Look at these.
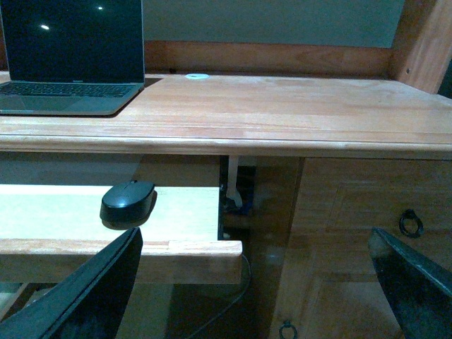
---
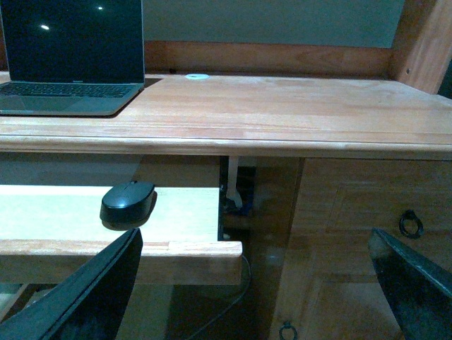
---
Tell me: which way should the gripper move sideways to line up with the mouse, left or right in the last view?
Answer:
left
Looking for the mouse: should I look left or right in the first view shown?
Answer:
left
